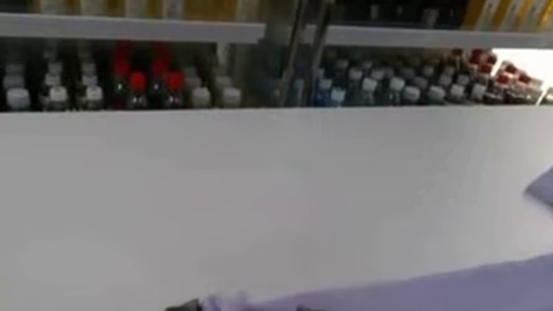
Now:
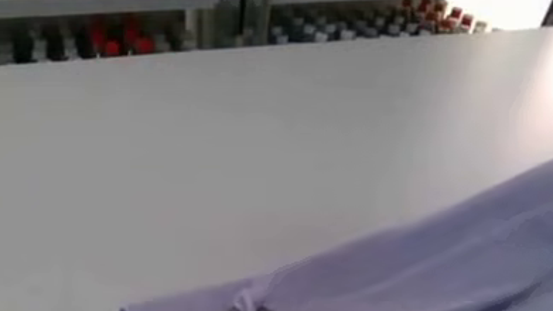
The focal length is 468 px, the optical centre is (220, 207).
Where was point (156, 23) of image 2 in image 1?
[186, 50]
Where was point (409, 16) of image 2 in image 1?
[459, 67]
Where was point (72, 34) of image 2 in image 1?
[93, 58]
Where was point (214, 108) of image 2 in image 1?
[307, 204]
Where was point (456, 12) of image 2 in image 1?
[510, 66]
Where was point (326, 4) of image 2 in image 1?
[371, 47]
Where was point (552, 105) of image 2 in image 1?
out of view
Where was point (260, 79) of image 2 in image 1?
[359, 159]
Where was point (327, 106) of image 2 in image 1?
[461, 210]
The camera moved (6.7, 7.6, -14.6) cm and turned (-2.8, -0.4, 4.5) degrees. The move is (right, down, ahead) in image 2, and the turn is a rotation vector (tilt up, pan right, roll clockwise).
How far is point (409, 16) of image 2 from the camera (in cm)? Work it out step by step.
Match in image 1: (459, 67)
Lens distortion: small
Corrected for the turn = (459, 67) rotated by (2.8, 0.4, -4.5) degrees = (454, 22)
Parallax in x = 454 - 409 = 45 px
Pixels from centre = 454 - 220 = 234 px
Depth = (focal length * move right - pixels from centre * move ahead) / parallax = (468 * 6.7 - 234 * (-14.6)) / 45 = (3135.6 - (-3416.4)) / 45 = 6552 / 45 = 145.6 cm
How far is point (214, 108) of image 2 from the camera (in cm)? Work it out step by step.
Match in image 1: (307, 204)
Lens distortion: small
Corrected for the turn = (307, 204) rotated by (2.8, 0.4, -4.5) degrees = (309, 174)
Parallax in x = 309 - 214 = 95 px
Pixels from centre = 309 - 220 = 89 px
Depth = (focal length * move right - pixels from centre * move ahead) / parallax = (468 * 6.7 - 89 * (-14.6)) / 95 = (3135.6 - (-1299.4)) / 95 = 4435 / 95 = 46.7 cm
